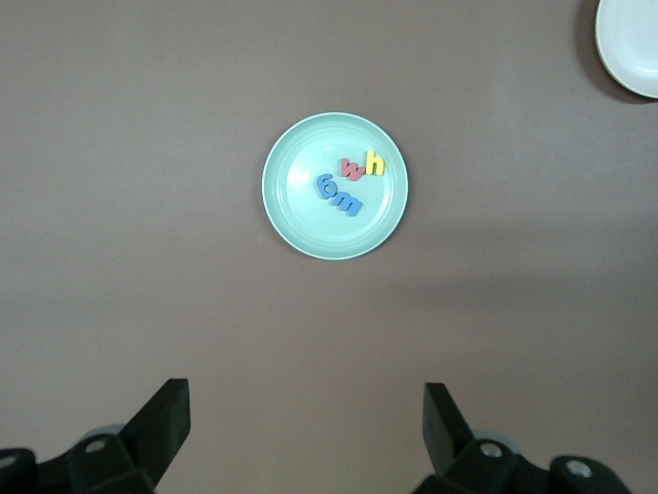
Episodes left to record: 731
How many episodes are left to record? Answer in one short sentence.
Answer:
There are 731 episodes left to record.
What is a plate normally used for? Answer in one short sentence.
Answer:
A plate is normally used for serving or holding food.
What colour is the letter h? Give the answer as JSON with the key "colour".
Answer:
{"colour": "yellow"}
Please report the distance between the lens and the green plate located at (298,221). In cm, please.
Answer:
57.3 cm
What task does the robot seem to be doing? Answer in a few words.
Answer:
Handling small letters and a plate
